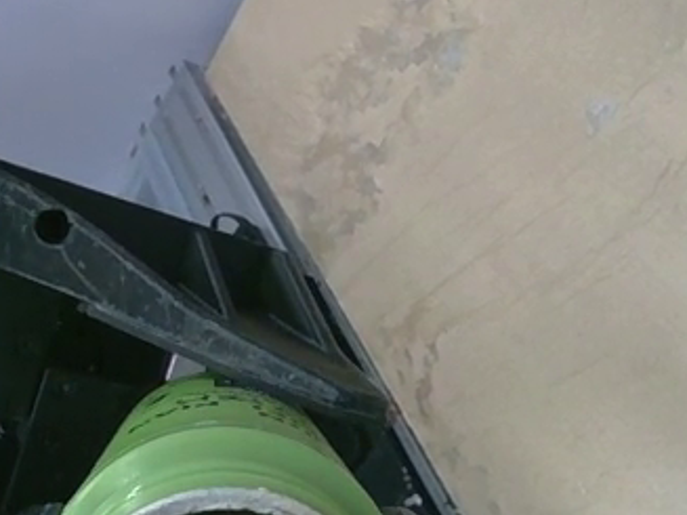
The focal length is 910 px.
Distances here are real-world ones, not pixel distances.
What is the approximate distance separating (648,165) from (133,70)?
460 millimetres

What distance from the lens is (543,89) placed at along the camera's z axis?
0.460m

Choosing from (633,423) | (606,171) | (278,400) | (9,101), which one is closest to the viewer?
(278,400)

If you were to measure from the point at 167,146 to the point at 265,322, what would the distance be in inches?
22.02

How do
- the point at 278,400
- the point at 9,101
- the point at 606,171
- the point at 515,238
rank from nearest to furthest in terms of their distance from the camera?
the point at 278,400
the point at 606,171
the point at 515,238
the point at 9,101

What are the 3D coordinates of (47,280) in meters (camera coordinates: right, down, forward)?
(-0.065, 0.005, 0.193)

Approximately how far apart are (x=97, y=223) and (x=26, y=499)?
0.242ft

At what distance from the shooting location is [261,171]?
2.102ft

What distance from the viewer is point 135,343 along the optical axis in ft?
0.796

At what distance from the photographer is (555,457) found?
0.416 m

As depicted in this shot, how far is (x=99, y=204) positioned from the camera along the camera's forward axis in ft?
0.709

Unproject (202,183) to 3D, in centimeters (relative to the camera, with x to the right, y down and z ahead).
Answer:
(-10.7, -5.5, 68.4)

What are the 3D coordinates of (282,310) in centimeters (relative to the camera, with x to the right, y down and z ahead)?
(-1.5, 1.3, 21.9)

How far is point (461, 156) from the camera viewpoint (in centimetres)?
49.4

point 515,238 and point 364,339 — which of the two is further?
point 364,339

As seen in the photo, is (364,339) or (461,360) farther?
(364,339)

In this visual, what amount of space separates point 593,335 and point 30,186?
0.931 feet

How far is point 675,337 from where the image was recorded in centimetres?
38.3

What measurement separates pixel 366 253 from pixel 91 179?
35.2cm

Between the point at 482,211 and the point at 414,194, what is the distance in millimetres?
51

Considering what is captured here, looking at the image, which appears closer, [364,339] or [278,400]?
[278,400]

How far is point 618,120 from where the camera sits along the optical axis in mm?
424

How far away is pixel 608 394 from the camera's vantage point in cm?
40.2
